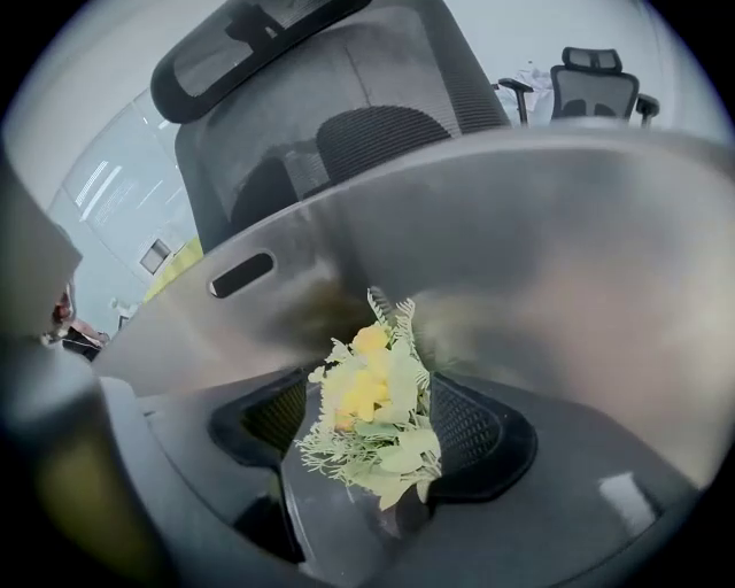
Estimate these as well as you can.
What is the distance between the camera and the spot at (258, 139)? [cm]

130

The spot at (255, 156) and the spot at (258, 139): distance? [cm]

20

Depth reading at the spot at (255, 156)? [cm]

136

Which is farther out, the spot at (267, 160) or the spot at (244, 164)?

spot at (244, 164)

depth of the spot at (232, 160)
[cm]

124

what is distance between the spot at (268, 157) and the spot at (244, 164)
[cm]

47

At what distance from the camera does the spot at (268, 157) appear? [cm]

116

